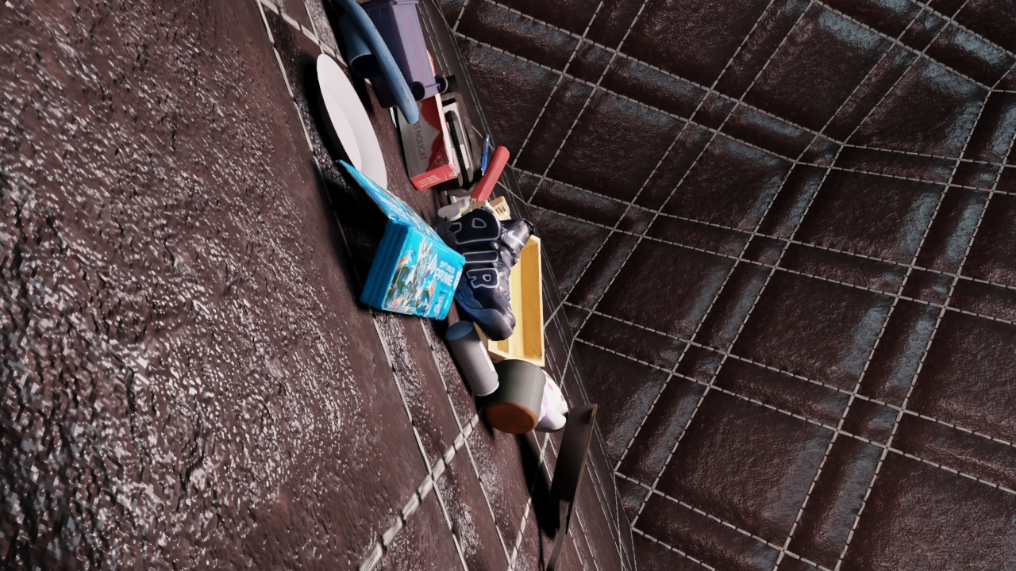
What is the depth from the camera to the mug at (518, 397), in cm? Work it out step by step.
Edges: (514, 359), (514, 434)
Actual span across the view ≈ 11.1 cm
Apparent span = 434 - 359 = 75 px
Focal length ≈ 730 px
Depth = focal length · actual span / apparent span = 730 · 11.1 / 75 = 108.0 cm
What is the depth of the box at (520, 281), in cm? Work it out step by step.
Edges: (502, 196), (509, 359)
Actual span across the view ≈ 28.5 cm
Apparent span = √((509 - 502)² + (359 - 196)²) = 163 px
Depth = focal length · actual span / apparent span = 730 · 28.5 / 163 = 127.6 cm
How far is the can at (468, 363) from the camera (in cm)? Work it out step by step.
Edges: (454, 323), (489, 394)
Actual span across the view ≈ 11.2 cm
Apparent span = √((489 - 454)² + (394 - 323)²) = 79 px
Depth = focal length · actual span / apparent span = 730 · 11.2 / 79 = 103.5 cm
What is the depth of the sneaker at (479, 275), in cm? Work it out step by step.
Edges: (485, 206), (486, 336)
Actual span across the view ≈ 18.8 cm
Apparent span = √((486 - 485)² + (336 - 206)²) = 130 px
Depth = focal length · actual span / apparent span = 730 · 18.8 / 130 = 105.6 cm
